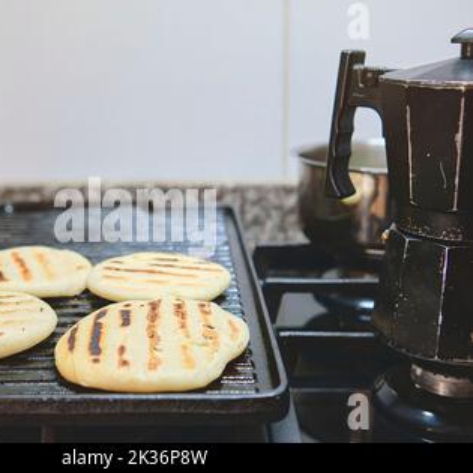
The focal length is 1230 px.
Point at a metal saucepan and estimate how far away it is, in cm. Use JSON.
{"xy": [350, 212], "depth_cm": 134.0}
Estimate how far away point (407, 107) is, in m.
1.07
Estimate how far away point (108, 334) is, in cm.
114.5
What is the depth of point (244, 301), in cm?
126.2
